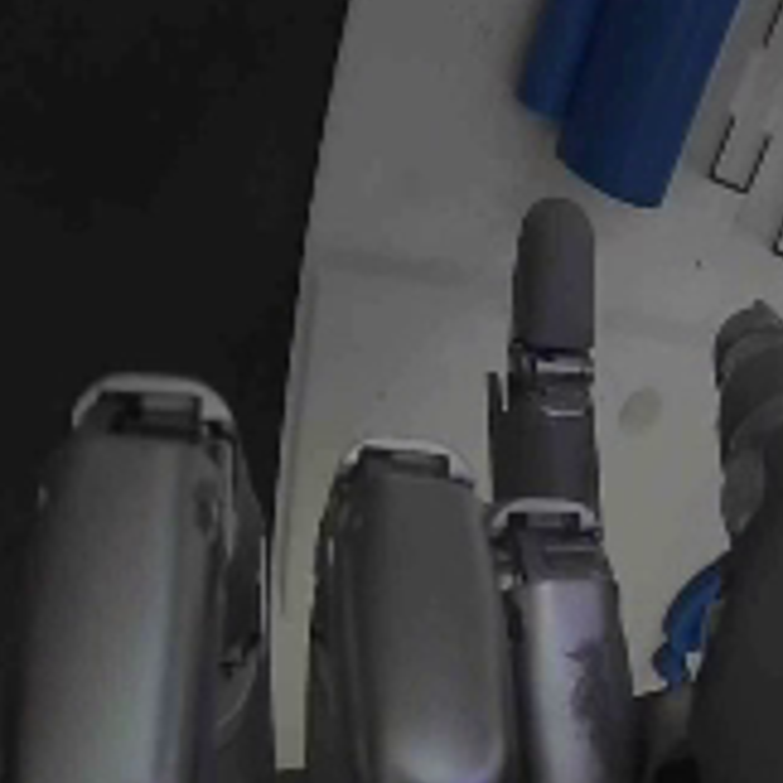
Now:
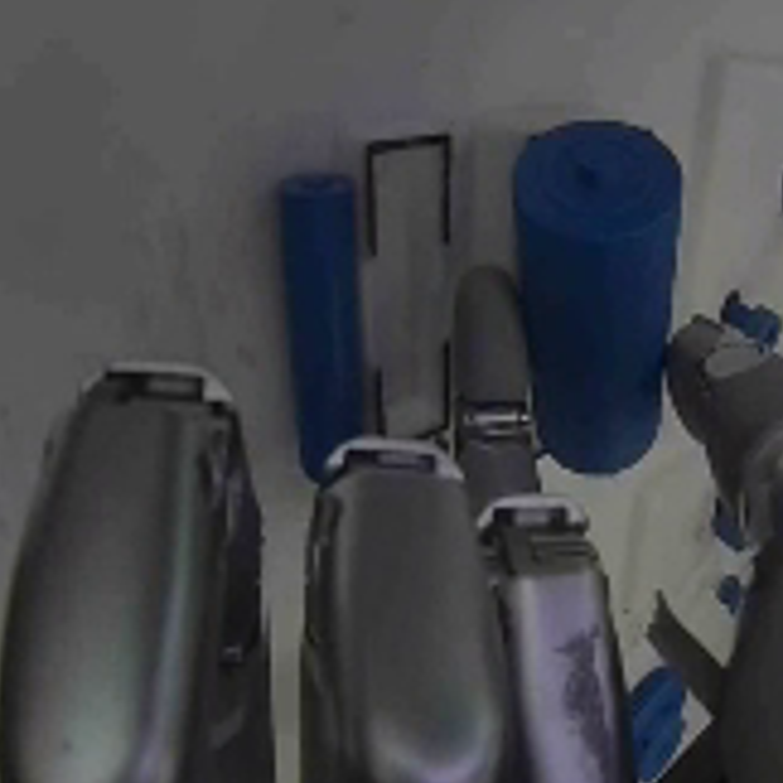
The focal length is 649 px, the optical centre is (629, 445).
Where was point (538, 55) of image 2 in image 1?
out of view
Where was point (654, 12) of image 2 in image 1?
out of view
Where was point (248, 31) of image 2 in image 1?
out of view
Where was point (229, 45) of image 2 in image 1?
out of view
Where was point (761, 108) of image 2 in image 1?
out of view
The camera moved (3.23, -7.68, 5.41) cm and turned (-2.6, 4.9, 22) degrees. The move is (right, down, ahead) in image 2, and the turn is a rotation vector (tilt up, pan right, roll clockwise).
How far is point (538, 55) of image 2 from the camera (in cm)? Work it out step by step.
In image 1: out of view, so can't triangulate
Depth ≈ 14.2 cm
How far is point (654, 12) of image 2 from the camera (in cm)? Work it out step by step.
In image 1: out of view, so can't triangulate
Depth ≈ 16.4 cm
